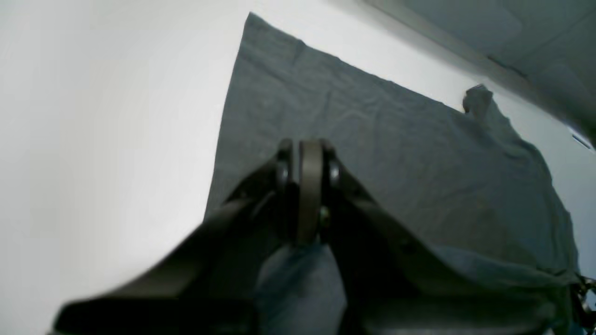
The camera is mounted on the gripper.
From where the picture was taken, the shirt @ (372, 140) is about 30.9 cm away.
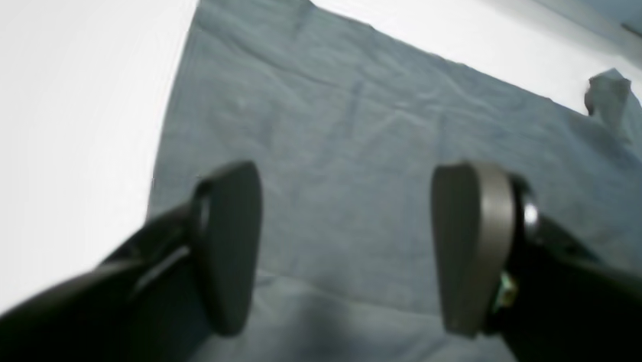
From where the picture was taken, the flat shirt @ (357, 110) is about 29.0 cm away.
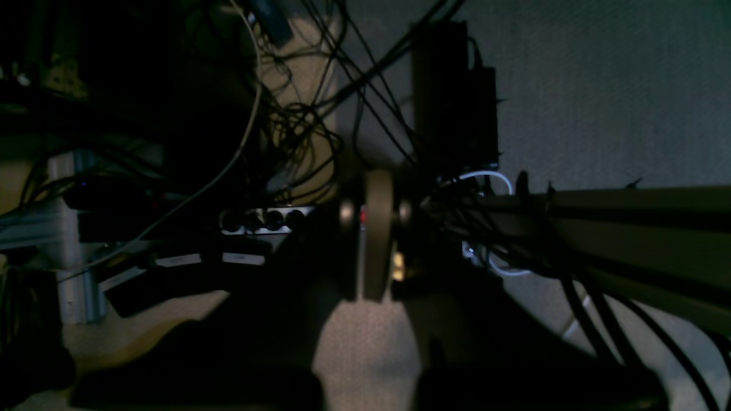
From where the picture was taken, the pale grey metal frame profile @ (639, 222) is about 15.6 cm away.
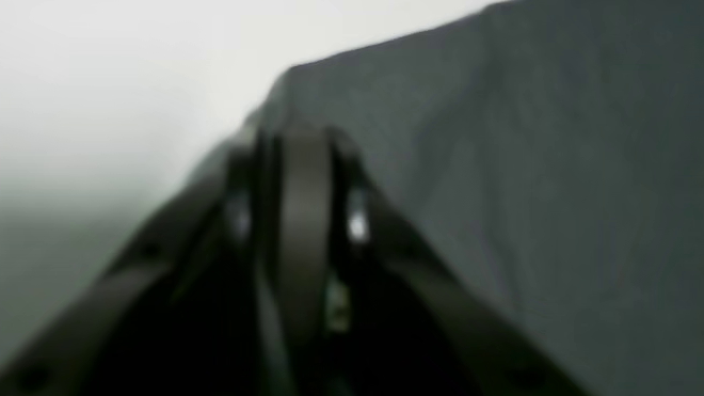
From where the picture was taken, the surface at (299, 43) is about 18.5 cm away.
